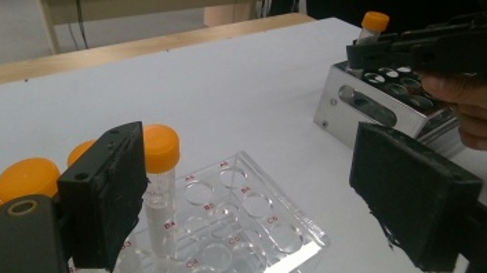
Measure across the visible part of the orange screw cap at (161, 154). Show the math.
Actual size ≈ 2.2 cm
Opposite edges: (161, 124), (161, 173)
Apparent size = 173 − 124 = 49 px
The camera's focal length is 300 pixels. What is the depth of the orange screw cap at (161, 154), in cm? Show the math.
Distance = focal length × actual size / apparent size = 300 × 2.2 / 49 = 13.5 cm
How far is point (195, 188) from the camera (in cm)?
17.8
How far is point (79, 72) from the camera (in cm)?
40.5
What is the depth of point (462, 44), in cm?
20.1
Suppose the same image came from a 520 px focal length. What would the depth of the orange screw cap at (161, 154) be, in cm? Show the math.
Distance = focal length × actual size / apparent size = 520 × 2.2 / 49 = 23.3 cm
